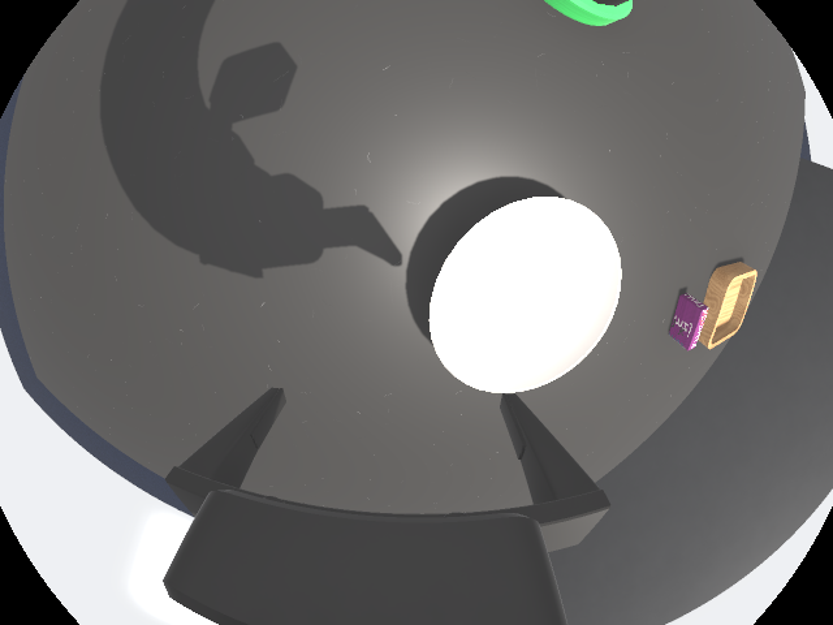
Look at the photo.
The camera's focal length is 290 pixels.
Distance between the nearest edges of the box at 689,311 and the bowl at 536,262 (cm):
13.9 cm
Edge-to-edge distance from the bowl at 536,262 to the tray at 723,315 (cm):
20.8 cm
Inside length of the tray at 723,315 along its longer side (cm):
10.6 cm
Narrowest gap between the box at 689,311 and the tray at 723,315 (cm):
5.4 cm
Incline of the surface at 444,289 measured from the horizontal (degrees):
52°
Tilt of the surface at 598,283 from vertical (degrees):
43°
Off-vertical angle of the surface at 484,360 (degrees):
48°
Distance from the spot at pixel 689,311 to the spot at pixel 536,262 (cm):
20.5 cm
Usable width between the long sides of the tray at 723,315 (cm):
8.7 cm
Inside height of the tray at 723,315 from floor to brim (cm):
2.1 cm
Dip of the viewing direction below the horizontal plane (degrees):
61°
